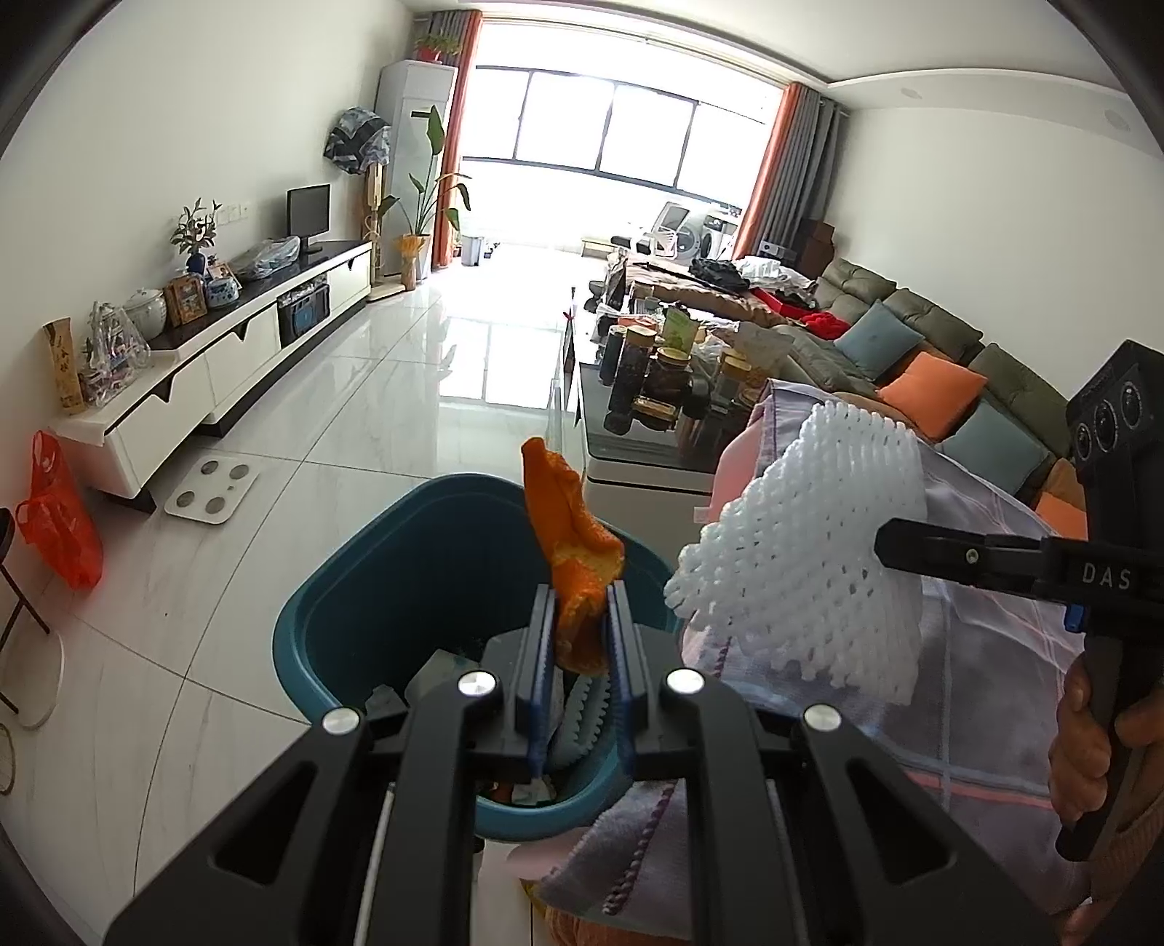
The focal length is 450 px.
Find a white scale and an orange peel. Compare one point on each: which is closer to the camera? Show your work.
White scale: pixel (209, 491), depth ≈ 102.4 cm
Orange peel: pixel (572, 538), depth ≈ 13.9 cm
Depths: 13.9 < 102.4
Closer: orange peel
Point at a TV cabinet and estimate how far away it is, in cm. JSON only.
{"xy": [217, 358], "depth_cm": 111.5}
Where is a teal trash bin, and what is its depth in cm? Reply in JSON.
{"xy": [350, 602], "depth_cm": 27.2}
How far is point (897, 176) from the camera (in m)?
1.990
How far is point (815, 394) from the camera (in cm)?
42.9
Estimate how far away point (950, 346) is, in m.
1.548
